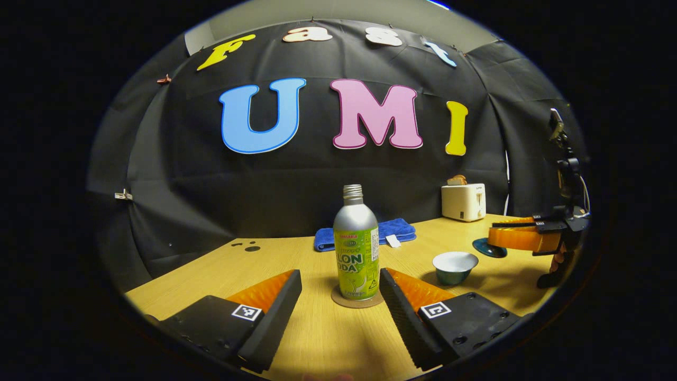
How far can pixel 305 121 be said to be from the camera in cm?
51.6

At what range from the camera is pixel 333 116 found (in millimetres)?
527

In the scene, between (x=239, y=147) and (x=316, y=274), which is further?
(x=239, y=147)

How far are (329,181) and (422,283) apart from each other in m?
0.49

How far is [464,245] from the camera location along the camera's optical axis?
352mm

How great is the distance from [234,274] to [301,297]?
190 mm

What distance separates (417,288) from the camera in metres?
0.10

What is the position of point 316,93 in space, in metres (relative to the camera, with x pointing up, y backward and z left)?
(0.403, -0.506, 0.079)

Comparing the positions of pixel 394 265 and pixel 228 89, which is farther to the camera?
pixel 228 89

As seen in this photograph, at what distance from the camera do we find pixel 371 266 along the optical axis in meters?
0.21

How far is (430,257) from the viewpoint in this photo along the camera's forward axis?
1.106 feet

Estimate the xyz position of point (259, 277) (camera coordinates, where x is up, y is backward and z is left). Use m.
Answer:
(-0.209, -0.298, 0.170)

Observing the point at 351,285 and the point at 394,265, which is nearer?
the point at 351,285

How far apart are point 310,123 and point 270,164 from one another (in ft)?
0.68

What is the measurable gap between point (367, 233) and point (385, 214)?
18.02 inches

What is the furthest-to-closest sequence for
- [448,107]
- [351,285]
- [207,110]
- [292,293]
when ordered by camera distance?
[448,107], [207,110], [351,285], [292,293]

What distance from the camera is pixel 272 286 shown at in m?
0.11

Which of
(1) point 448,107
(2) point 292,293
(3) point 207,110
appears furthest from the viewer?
(1) point 448,107

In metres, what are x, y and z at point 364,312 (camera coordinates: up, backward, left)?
(-0.195, -0.184, -0.038)

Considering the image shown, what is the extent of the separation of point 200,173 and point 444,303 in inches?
28.68

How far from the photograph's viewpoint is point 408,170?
621 millimetres

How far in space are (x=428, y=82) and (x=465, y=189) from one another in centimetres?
59.9

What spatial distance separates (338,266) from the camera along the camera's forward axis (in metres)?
0.23
